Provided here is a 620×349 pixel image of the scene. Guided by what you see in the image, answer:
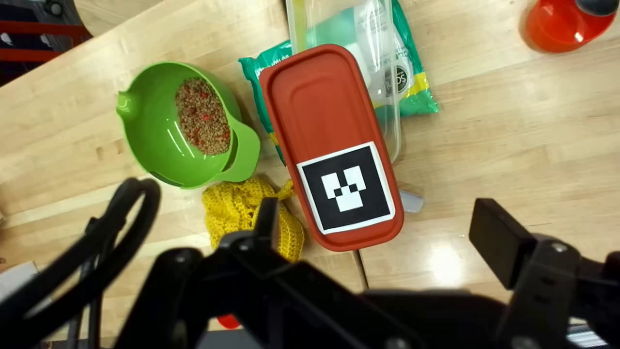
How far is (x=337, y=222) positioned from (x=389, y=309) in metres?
0.341

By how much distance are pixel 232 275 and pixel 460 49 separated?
0.448m

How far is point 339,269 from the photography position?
579 millimetres

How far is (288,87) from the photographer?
40.4 centimetres

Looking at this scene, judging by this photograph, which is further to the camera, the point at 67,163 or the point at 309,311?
the point at 67,163

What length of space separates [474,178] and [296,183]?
24.9cm

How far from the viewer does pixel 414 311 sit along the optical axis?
0.292ft

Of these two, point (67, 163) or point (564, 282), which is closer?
point (564, 282)

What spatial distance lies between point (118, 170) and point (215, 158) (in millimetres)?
228

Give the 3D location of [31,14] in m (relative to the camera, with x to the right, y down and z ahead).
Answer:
(-1.362, -0.783, 1.739)

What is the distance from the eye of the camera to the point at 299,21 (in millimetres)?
418

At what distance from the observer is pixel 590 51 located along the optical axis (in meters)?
0.413

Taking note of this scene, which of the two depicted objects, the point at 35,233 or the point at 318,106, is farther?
the point at 35,233

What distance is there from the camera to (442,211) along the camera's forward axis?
509 millimetres

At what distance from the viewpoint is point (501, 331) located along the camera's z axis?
7.4 centimetres

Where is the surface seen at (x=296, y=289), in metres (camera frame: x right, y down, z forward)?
(-0.003, 0.028, 0.087)

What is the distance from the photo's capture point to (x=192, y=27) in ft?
1.846

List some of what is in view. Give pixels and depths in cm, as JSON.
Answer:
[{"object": "glossy green bowl", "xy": [155, 131], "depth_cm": 58.5}, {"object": "smooth red lid", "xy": [324, 106], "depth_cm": 40.2}]
